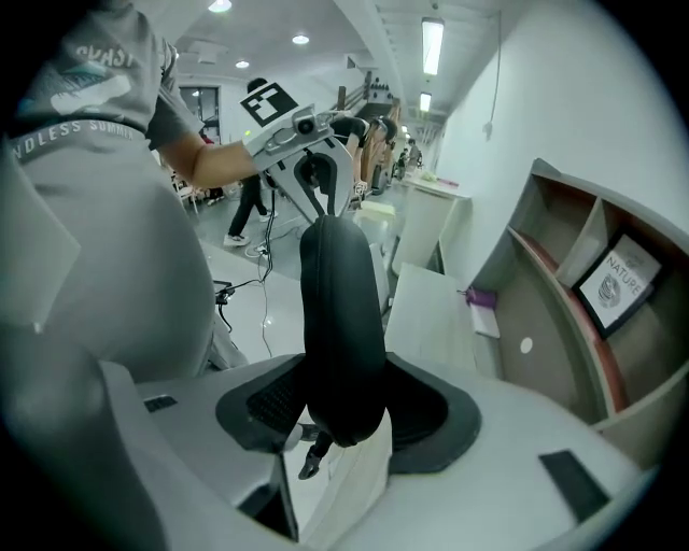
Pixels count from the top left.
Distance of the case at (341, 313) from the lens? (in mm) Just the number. 94
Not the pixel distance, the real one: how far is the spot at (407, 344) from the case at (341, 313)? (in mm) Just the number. 444
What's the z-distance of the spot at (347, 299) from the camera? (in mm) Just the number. 96
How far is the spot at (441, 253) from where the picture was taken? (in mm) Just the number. 1515
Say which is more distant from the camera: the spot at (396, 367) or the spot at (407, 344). spot at (407, 344)
